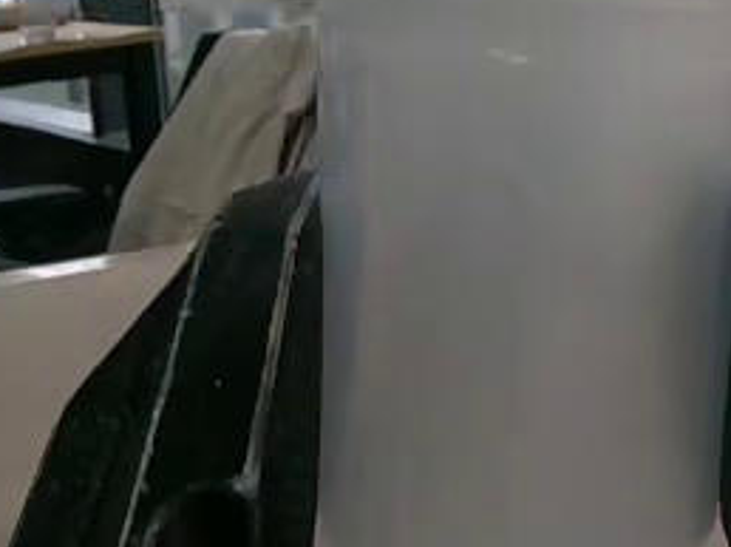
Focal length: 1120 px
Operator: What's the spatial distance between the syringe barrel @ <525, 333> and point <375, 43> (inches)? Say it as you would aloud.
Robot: one inch
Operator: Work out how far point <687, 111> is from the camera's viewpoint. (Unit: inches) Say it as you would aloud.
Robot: three inches
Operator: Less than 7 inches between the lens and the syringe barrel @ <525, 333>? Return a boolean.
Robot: true
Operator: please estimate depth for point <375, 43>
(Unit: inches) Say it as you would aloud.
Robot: three inches
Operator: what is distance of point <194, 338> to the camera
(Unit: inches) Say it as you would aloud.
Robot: three inches
